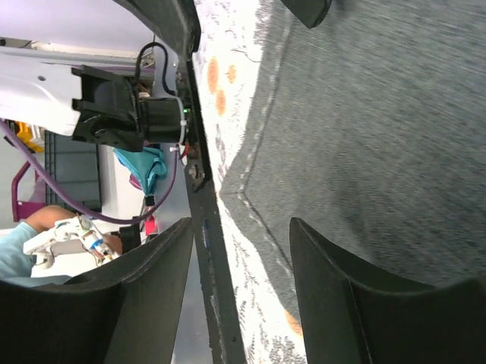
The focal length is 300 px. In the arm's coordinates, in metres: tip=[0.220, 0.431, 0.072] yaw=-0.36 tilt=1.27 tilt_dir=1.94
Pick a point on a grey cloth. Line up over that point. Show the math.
Grey cloth: at (370, 128)
Where the gripper would land: (320, 215)
Offset right in the image: about 0.034 m
Offset up in the image: about 0.045 m
Image right, in the arm's axes = (cos(yaw), sin(yaw)) = (cos(-0.36), sin(-0.36)) = (0.936, -0.352)
Image up, in the arm's axes = (-sin(yaw), cos(yaw)) = (0.352, 0.936)
Move = offset right * image right + offset up * image up = 0.034 * (0.936, -0.352) + 0.045 * (0.352, 0.936) = (0.048, 0.030) m
New position = tip + move = (0.220, 0.431) + (0.048, 0.030) = (0.268, 0.461) m
Length of the move = sqrt(0.048^2 + 0.030^2) = 0.057 m
Lined up before moving (within 0.02 m)? 0.057 >= 0.02, so no
